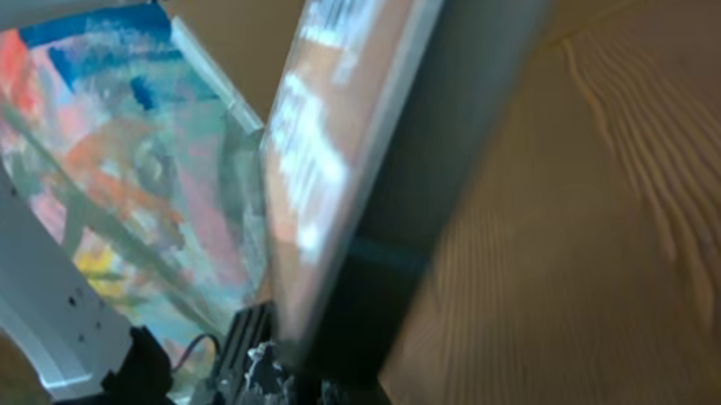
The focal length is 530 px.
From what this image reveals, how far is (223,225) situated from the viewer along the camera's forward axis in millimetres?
1057

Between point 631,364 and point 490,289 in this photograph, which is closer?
point 631,364

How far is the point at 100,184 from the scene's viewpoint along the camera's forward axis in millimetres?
1031

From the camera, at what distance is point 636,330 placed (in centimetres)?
37.9

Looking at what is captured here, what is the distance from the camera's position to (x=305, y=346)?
45mm

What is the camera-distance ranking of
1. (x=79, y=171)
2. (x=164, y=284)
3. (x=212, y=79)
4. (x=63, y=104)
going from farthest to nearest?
1. (x=164, y=284)
2. (x=79, y=171)
3. (x=63, y=104)
4. (x=212, y=79)

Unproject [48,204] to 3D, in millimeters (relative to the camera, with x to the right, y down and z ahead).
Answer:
(-678, 5, 1077)

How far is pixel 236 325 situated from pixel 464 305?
28.9 cm

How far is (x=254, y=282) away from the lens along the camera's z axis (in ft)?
3.724

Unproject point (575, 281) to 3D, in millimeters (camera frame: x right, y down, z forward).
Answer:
(164, 60, 436)

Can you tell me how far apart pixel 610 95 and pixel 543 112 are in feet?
0.236

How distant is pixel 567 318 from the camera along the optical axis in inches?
16.30

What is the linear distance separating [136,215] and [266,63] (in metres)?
0.468

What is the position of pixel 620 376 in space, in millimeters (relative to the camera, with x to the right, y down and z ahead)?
(162, 110, 362)

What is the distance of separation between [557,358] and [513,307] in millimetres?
62

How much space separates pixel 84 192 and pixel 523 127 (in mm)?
866

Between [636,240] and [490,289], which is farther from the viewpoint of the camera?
[490,289]

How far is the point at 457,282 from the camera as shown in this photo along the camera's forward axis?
1.668 feet

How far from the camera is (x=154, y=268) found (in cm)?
115.3

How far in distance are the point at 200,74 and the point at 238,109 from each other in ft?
0.281

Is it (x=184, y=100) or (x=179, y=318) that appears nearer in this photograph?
(x=184, y=100)

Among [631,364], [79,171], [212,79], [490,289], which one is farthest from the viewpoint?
[79,171]

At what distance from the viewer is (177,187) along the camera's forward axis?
3.328ft
